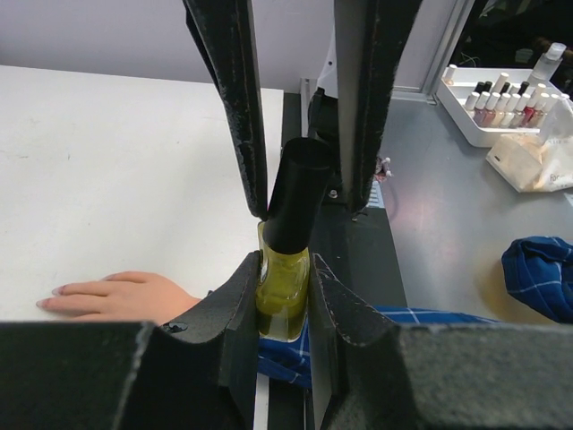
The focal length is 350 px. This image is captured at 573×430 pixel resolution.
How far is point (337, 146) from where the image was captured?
54.1cm

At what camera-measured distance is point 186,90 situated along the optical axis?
73.0 cm

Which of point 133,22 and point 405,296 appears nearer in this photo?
point 405,296

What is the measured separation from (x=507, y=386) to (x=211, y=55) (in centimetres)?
8.2

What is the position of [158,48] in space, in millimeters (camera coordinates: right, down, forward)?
(-279, -369, 750)

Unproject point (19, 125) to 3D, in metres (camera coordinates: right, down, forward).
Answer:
(-0.471, -0.165, 0.608)

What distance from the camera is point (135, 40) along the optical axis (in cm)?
73.9

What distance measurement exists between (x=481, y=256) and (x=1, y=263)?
25.00 inches

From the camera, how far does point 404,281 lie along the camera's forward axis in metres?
0.461

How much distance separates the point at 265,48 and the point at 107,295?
0.604 meters

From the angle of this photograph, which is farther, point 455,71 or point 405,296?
point 455,71

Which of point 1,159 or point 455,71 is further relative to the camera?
point 455,71

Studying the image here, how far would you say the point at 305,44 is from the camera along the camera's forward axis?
29.38 inches

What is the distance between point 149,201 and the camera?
51.7 cm

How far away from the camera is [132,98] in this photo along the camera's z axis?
696mm

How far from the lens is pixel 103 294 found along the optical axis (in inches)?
15.15

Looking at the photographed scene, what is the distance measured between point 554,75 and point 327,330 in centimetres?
211.0
